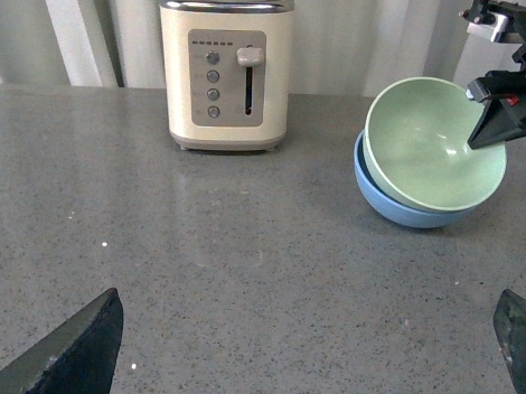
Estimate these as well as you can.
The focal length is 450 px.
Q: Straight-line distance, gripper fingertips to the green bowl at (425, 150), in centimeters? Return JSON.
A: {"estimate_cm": 42.4}
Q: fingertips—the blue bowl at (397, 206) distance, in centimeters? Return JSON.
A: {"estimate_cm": 34.6}
